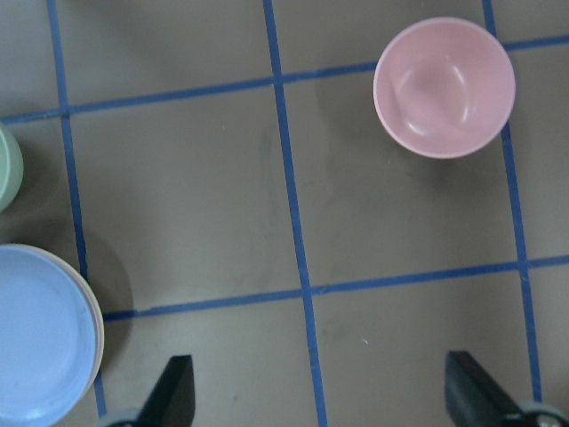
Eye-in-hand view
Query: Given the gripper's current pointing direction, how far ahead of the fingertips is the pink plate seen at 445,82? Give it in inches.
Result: Around 12.0in.
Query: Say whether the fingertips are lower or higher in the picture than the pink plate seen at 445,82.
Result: Lower.
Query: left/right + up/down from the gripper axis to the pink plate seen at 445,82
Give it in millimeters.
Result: Right 159mm; up 166mm.
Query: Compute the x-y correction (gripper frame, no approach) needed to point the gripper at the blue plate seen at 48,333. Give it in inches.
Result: Left 10.9in; down 4.3in.
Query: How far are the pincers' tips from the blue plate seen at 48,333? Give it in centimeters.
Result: Around 41.5cm.
